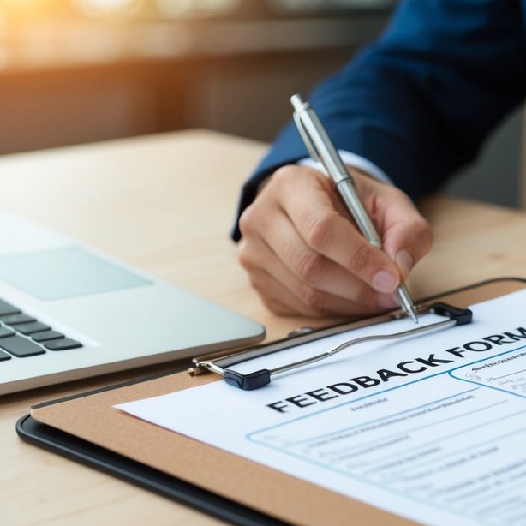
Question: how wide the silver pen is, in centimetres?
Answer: About 0.9 centimeters

